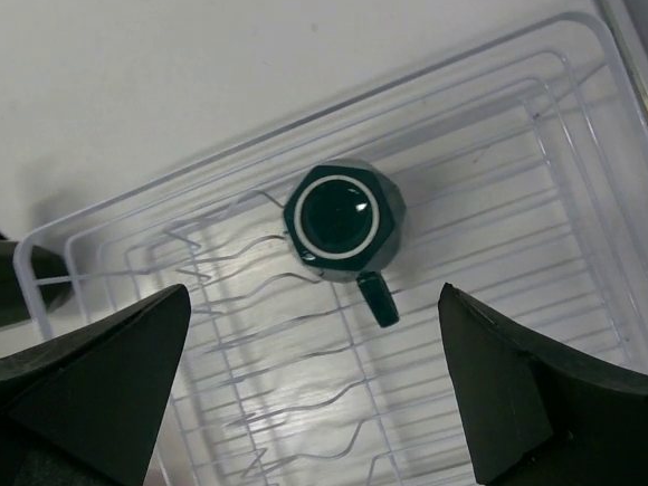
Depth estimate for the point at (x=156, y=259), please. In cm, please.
41.4 centimetres or so.
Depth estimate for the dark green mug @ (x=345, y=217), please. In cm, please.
24.4 centimetres or so.
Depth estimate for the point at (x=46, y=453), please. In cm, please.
7.8 centimetres or so.
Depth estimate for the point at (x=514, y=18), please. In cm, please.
35.5 centimetres or so.
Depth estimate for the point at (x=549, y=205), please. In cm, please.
35.0 centimetres or so.
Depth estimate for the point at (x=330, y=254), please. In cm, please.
24.4 centimetres or so.
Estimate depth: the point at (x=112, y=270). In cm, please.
42.3 centimetres or so.
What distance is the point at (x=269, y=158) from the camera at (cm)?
I'd say 39.3 centimetres.
